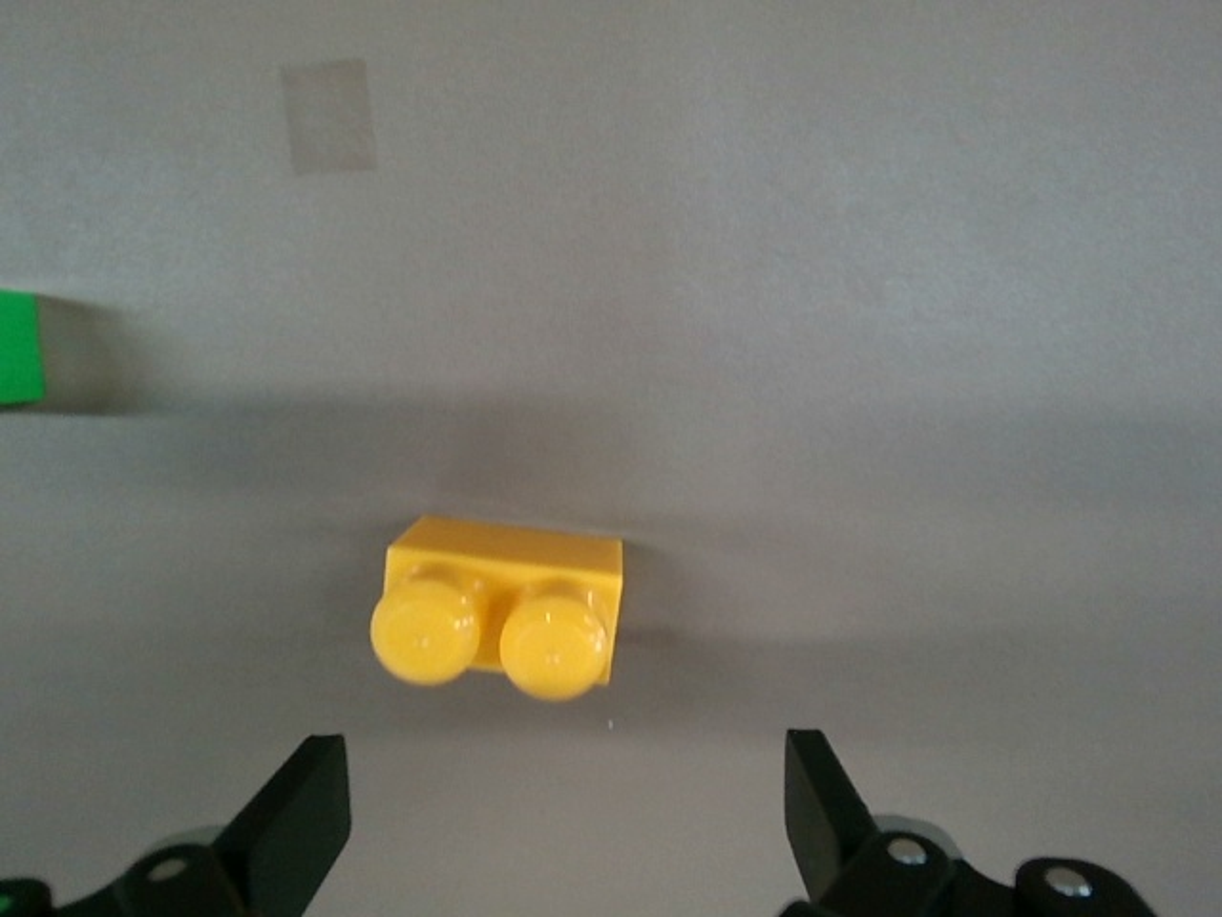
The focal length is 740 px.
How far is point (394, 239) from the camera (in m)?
0.21
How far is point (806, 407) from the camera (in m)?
0.23
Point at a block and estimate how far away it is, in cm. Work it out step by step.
Location: (482, 597)
Edges: (382, 594), (615, 623)
Size in pixels = sqrt((615 - 382)^2 + (623 - 594)^2) = 235 px
True size: about 5.9 cm
Distance from the camera = focal length * true size / size in pixels = 740 * 5.9 / 235 = 18.6 cm
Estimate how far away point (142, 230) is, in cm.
21.1
